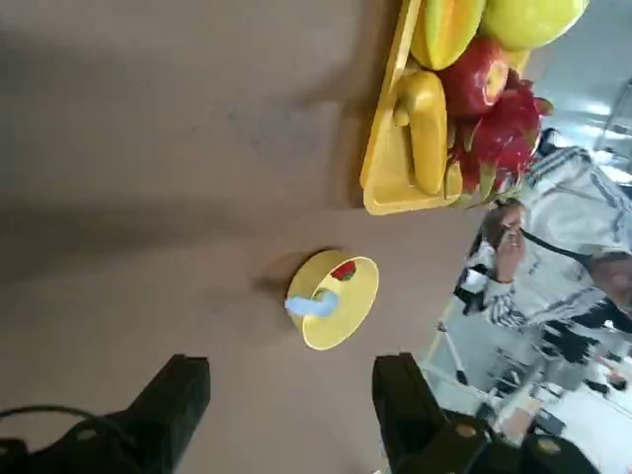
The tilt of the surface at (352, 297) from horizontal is 53°.
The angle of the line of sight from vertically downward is 49°.
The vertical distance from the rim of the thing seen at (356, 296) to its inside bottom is 4 cm.
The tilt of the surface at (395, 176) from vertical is 89°.
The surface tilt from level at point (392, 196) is 71°.
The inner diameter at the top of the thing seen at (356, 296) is 11 cm.
